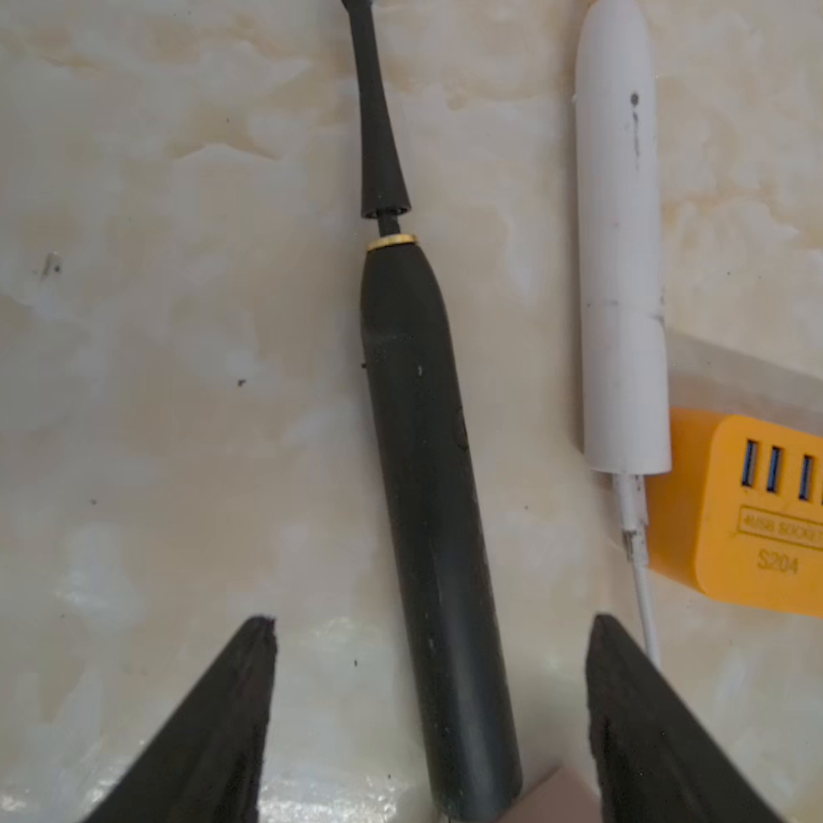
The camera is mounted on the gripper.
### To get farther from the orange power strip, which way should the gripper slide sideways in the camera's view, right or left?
left

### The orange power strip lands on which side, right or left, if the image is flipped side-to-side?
left

